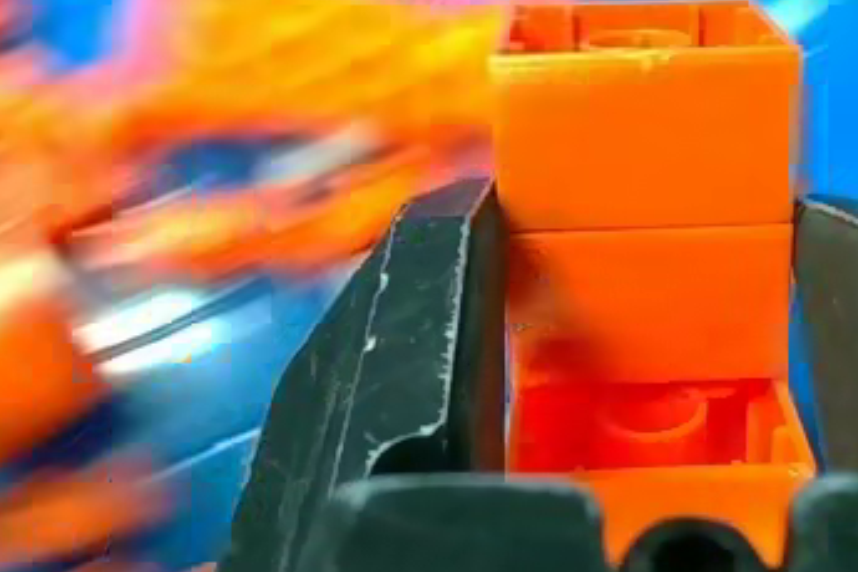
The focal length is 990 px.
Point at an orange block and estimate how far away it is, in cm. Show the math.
Location: (647, 115)
Opposite edges: (499, 118), (797, 112)
Size in pixels = √((797 − 499)² + (118 − 112)²) = 298 px
True size ≈ 3.2 cm
Distance from the camera = focal length × true size / size in pixels = 990 × 3.2 / 298 = 10.6 cm
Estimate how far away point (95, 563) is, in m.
0.163
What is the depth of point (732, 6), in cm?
12.5
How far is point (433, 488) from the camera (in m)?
0.061
